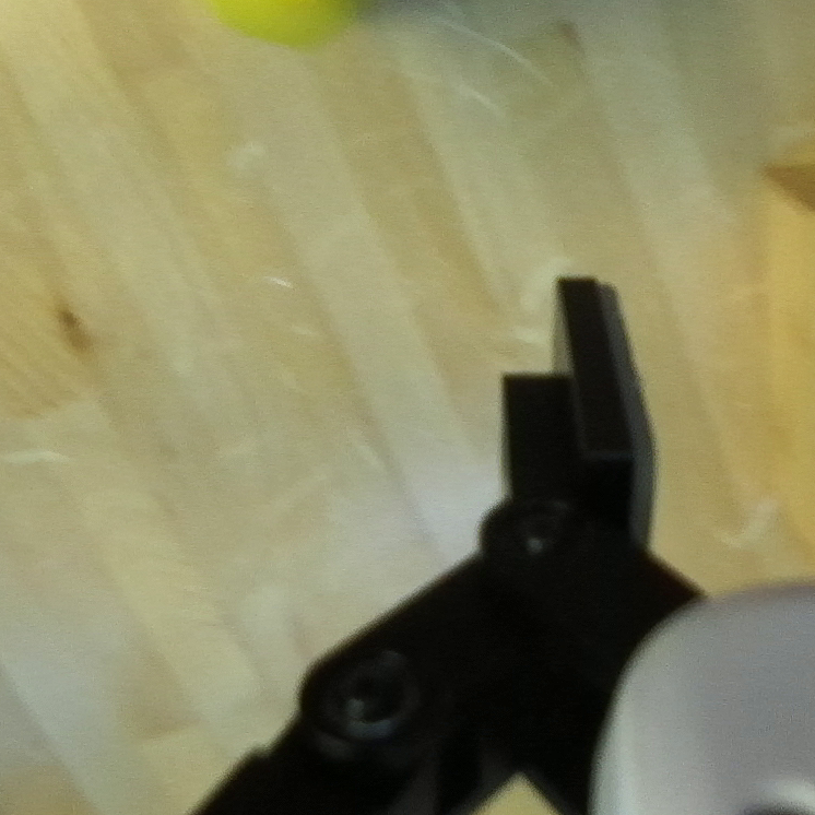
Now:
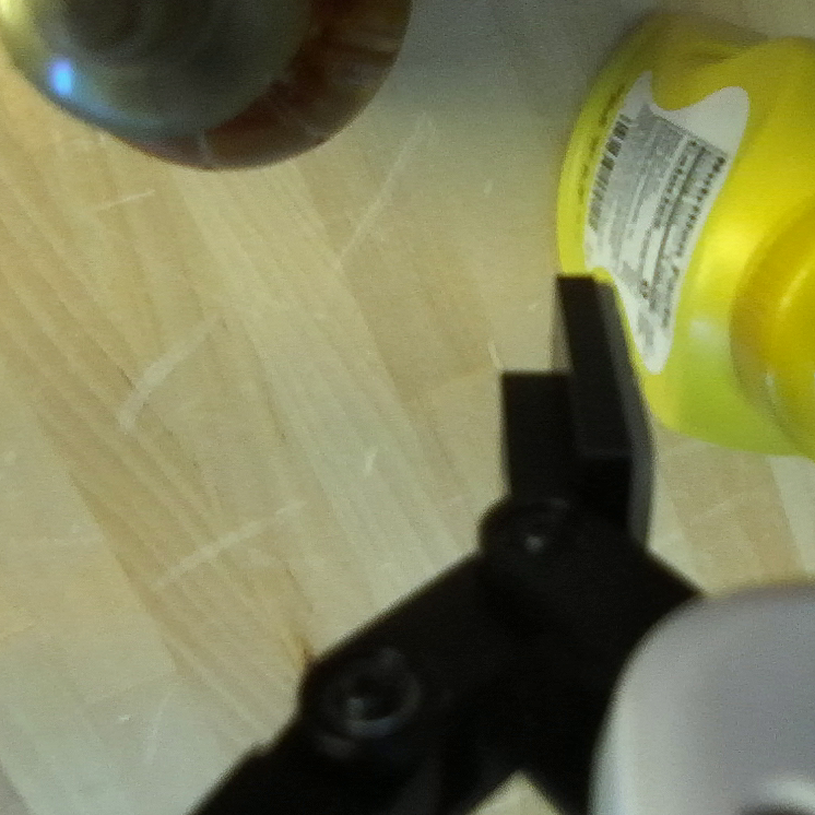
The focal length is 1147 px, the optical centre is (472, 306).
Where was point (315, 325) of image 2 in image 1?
[44, 19]
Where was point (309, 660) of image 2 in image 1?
[65, 315]
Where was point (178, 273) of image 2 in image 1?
out of view
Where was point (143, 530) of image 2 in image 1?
out of view
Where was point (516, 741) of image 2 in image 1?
on the gripper
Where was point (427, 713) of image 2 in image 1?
on the gripper
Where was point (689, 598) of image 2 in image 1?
on the gripper
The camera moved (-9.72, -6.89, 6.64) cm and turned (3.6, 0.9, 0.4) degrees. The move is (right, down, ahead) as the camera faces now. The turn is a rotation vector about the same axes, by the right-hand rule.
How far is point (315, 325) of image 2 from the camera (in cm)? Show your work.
In image 1: (44, 19)
Lens distortion: small
With the camera's turn undone = (44, 19) rotated by (-3.6, -0.9, -0.4) degrees = (28, 96)
Parallax in x = 28 - 315 = -287 px
Pixels from centre = 28 - 472 = -444 px
Depth = (focal length × move right - pixels from centre × move ahead) / parallax = (1147 × (-9.72) - (-444) × 6.64) / (-287) = (-11148.84 - (-2948.16)) / (-287) = -8200.68 / (-287) = 28.6 cm
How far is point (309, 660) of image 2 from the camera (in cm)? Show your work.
In image 1: (65, 315)
Lens distortion: small
With the camera's turn undone = (65, 315) rotated by (-3.6, -0.9, -0.4) degrees = (44, 390)
Parallax in y = 390 - 660 = -270 px
Pixels from centre = 390 - 306 = 84 px
Depth = (focal length × move down - pixels from centre × move ahead) / parallax = (1147 × (-6.89) - 84 × 6.64) / (-270) = (-7902.83 - 557.76) / (-270) = -8460.59 / (-270) = 31.3 cm
